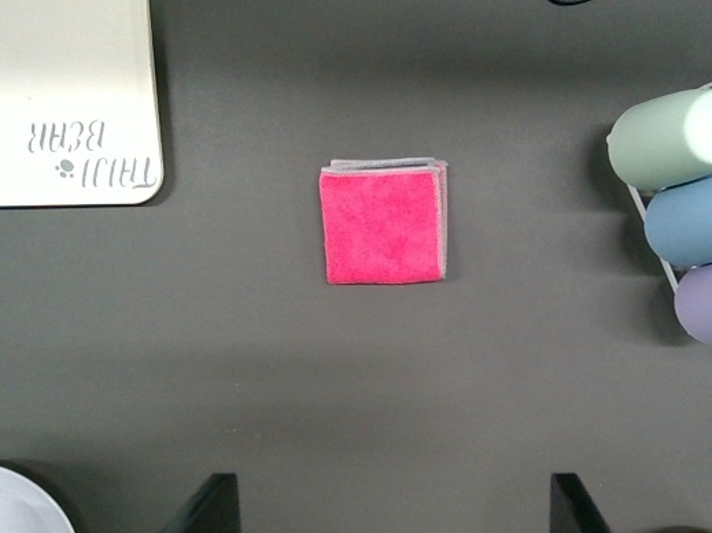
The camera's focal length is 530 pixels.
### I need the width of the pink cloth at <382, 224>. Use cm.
roughly 12.2 centimeters

